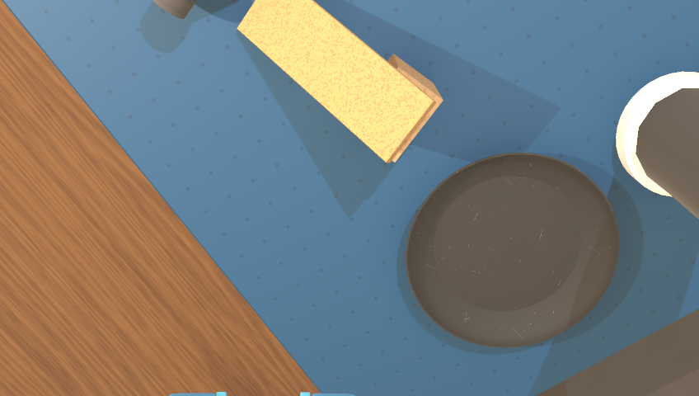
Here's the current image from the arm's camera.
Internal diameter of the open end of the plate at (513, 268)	159 millimetres
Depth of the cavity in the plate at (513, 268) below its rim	17 millimetres
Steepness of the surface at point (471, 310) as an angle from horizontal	23 deg
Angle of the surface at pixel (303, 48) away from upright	58 deg
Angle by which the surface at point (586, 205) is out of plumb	62 deg
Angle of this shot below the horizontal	70 deg
